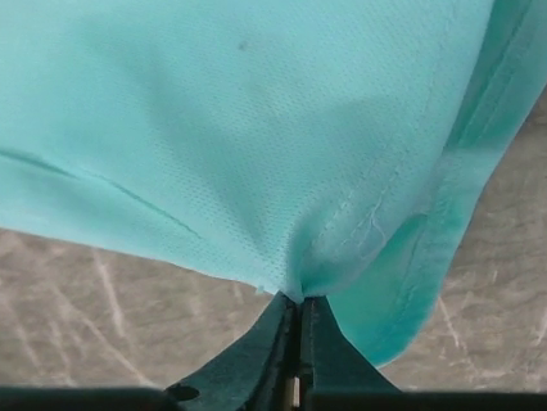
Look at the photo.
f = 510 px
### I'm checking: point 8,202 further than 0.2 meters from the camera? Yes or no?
yes

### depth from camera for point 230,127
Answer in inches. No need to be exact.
7 inches

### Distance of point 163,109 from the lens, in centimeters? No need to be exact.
19 centimeters

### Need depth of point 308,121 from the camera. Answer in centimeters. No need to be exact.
17 centimeters

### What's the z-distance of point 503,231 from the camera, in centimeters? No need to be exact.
18 centimeters

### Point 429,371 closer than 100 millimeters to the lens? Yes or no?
no

